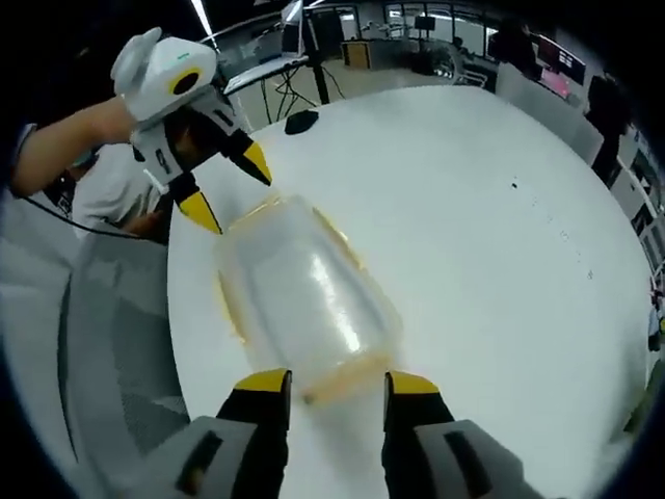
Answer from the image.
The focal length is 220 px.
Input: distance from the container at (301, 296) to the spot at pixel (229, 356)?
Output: Roughly 11.2 cm in a straight line.
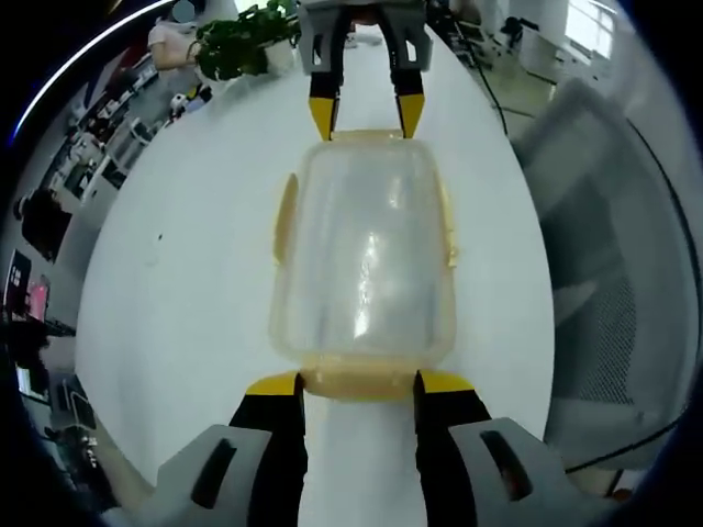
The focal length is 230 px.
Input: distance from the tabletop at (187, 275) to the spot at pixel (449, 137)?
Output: Roughly 42.8 cm in a straight line.
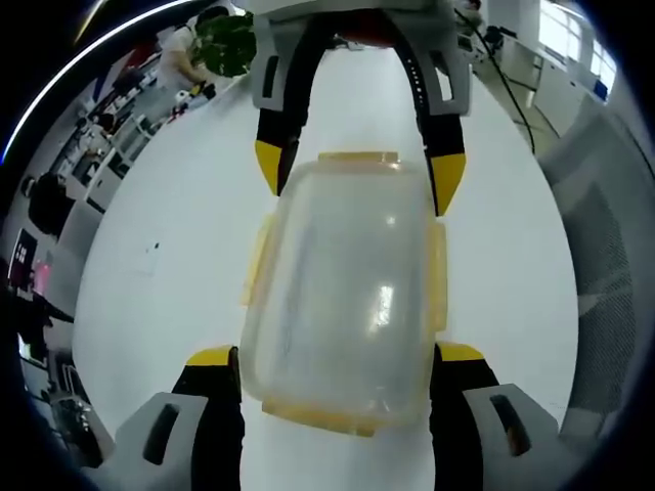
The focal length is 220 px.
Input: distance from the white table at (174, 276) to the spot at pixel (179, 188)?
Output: Roughly 18.5 cm in a straight line.
